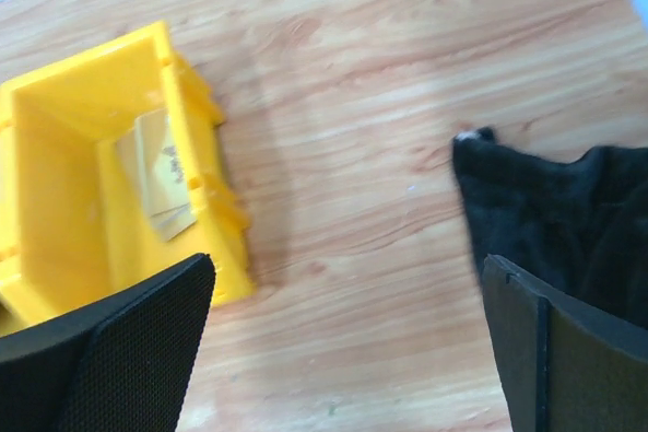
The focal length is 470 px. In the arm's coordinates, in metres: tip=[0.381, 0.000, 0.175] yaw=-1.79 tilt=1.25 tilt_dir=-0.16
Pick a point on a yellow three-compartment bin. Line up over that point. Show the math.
Yellow three-compartment bin: at (79, 246)
Where the gripper would land: (400, 328)
Error right in the image ≈ -0.212 m
Error up in the image ≈ 0.054 m
Image right, in the arm's axes = (cos(yaw), sin(yaw)) = (cos(-1.79), sin(-1.79)) = (-0.217, -0.976)
Image up, in the arm's axes = (-sin(yaw), cos(yaw)) = (0.976, -0.217)
Move = error right × image right + error up × image up = -0.212 × (-0.217, -0.976) + 0.054 × (0.976, -0.217) = (0.099, 0.195) m
New position = tip + move = (0.381, 0.000) + (0.099, 0.195) = (0.480, 0.195) m
Length of the move = √(0.099² + 0.195²) = 0.219 m
Already lined up (within 0.02 m)? 0.219 ≥ 0.02, so no
